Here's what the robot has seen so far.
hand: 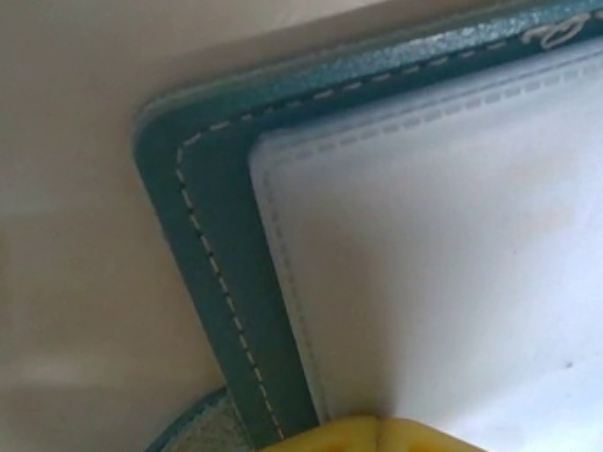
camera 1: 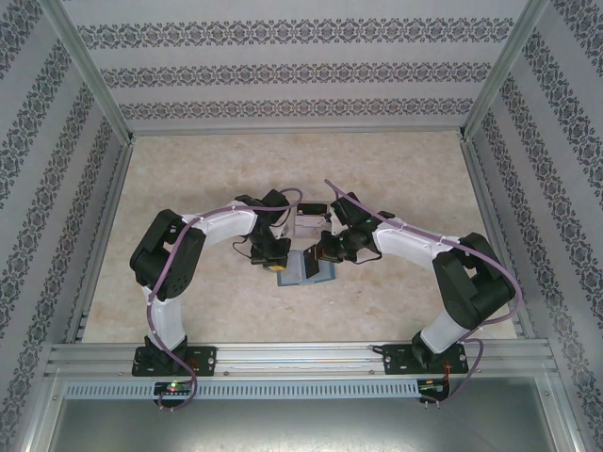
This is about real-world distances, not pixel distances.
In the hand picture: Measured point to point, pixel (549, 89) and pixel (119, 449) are 0.07 m apart.
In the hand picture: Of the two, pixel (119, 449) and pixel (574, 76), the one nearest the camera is pixel (574, 76).
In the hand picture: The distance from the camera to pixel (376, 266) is 0.08 m.
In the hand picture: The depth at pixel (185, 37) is 0.06 m.
